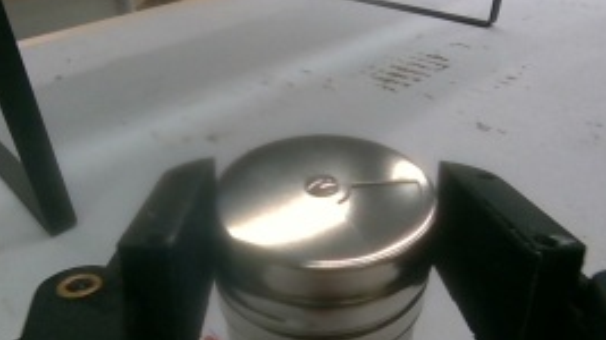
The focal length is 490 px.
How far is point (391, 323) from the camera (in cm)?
7.9
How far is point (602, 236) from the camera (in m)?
0.189
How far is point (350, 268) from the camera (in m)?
0.071
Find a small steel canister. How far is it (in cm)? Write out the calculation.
Position in the image: (327, 205)
Opposite edges: (221, 294), (421, 294)
Size in pixels = 421 - 221 = 200 px
Physical size ≈ 3.3 cm
Depth = focal length × physical size / size in pixels = 490 × 3.3 / 200 = 8.1 cm
